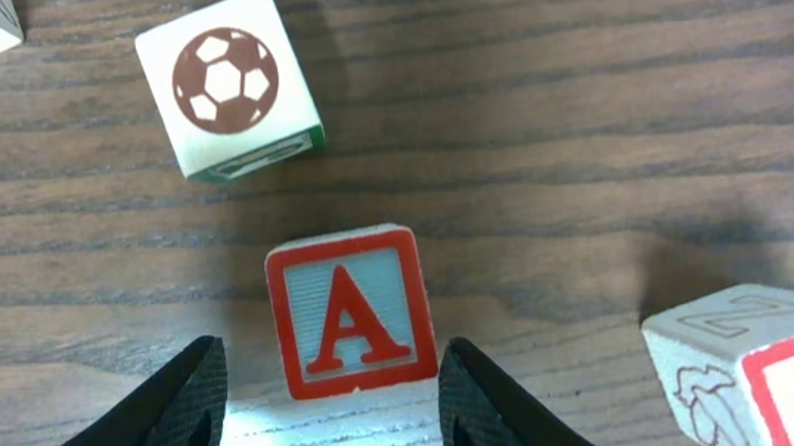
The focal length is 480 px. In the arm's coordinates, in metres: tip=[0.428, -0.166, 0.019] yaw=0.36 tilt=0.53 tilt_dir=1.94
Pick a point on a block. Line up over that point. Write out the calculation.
Block: pixel (350, 313)
Going straight down, the gripper lands at: (323, 362)
Offset right in the image ≈ 0.005 m
Offset up in the image ≈ 0.011 m
Image right, in the arm's axes = (cos(yaw), sin(yaw)) = (cos(0.36), sin(0.36)) = (0.936, 0.352)
Image up, in the arm's axes = (-sin(yaw), cos(yaw)) = (-0.352, 0.936)
Move = offset right × image right + offset up × image up = 0.005 × (0.936, 0.352) + 0.011 × (-0.352, 0.936) = (0.001, 0.012) m
New position = tip + move = (0.428, -0.166) + (0.001, 0.012) = (0.429, -0.154) m
Length of the move = √(0.001² + 0.012²) = 0.012 m
Lined up before moving (within 0.02 m)? 0.012 < 0.02, so yes
